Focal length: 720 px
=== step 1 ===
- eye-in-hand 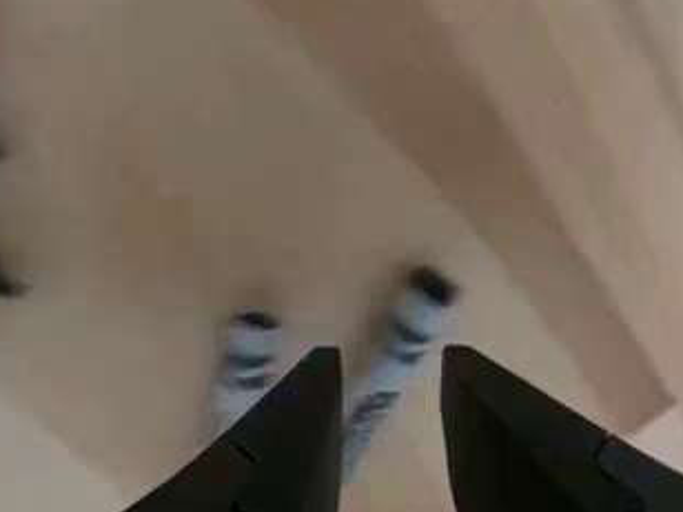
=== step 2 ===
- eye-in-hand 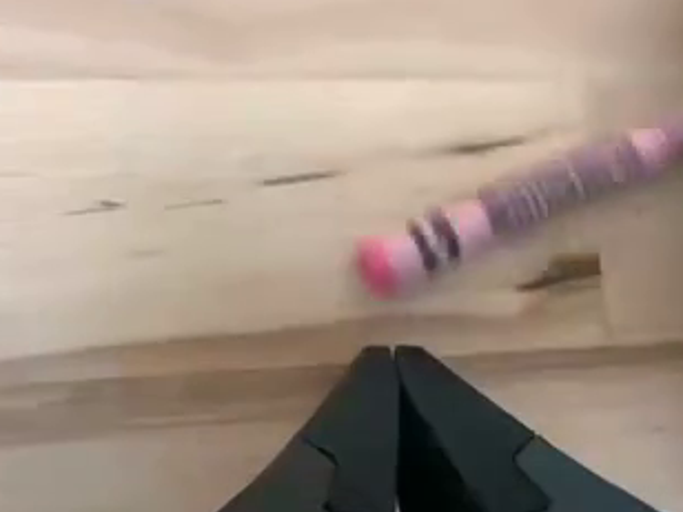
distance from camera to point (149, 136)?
11.2 centimeters
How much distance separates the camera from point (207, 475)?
10.9 centimeters
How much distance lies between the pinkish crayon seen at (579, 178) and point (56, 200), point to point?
8.5 centimeters
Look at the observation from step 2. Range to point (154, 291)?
11.0 centimeters
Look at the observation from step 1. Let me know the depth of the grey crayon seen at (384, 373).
12.9 centimeters
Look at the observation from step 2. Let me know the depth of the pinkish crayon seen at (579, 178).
12.2 centimeters
